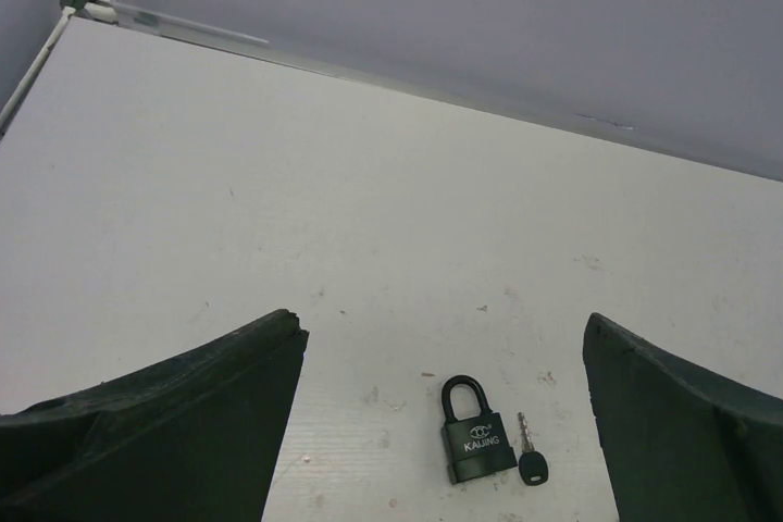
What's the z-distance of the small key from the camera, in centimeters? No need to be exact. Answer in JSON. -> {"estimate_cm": 42}
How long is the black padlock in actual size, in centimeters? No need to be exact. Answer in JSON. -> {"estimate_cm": 9}
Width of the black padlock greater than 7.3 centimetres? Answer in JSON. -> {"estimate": false}
